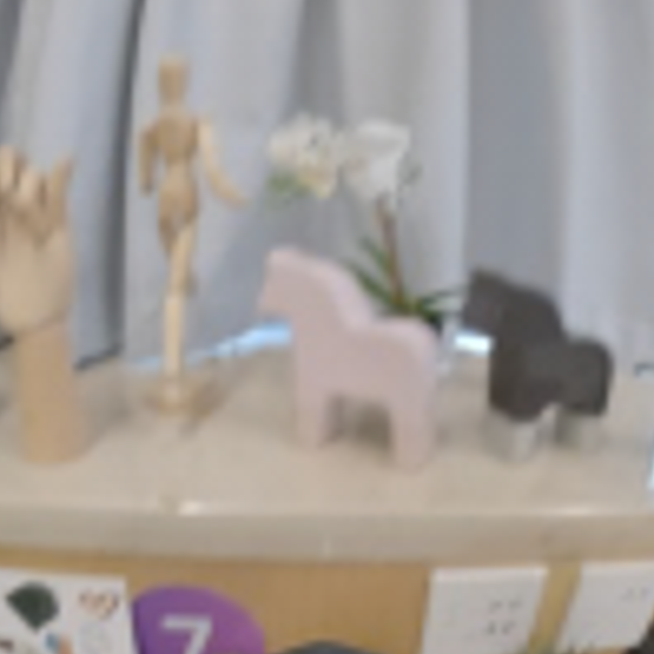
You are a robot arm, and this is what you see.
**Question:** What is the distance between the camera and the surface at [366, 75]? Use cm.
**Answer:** It's about 69.5 centimetres away.

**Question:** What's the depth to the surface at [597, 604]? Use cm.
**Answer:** It's roughly 38.5 centimetres from the lens.

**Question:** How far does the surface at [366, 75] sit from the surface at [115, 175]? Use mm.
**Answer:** Approximately 334 millimetres.

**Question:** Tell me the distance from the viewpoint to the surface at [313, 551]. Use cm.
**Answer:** Depth: 37.1 centimetres.

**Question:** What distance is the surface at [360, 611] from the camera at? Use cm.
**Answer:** Approximately 38.3 centimetres.

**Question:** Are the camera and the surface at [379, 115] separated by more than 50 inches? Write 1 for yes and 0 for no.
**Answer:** 0

